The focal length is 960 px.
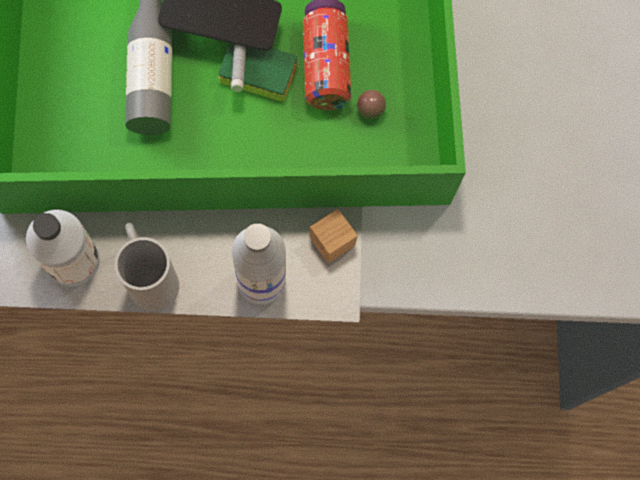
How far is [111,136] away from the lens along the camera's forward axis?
1313mm

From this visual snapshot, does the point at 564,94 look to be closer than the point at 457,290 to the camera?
No

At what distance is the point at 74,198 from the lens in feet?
4.038

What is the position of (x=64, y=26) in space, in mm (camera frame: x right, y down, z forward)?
(-361, -302, 1360)

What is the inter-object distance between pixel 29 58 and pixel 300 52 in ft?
1.241

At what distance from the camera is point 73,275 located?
3.966 feet

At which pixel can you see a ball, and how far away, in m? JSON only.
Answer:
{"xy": [371, 104], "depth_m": 1.298}

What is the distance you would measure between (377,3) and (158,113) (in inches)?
14.32

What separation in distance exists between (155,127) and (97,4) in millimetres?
223

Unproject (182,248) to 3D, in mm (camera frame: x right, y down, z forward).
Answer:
(-182, 11, 1272)

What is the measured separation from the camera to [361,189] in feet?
4.045

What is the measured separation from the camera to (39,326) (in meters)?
2.058

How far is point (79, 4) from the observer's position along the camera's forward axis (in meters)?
1.372

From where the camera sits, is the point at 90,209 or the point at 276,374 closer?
the point at 90,209

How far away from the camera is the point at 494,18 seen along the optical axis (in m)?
1.391

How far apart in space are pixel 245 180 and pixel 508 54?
449 millimetres

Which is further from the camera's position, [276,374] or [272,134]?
[276,374]

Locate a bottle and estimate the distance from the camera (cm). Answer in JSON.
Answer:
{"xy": [63, 248], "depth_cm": 114.3}

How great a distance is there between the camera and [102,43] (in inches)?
53.32
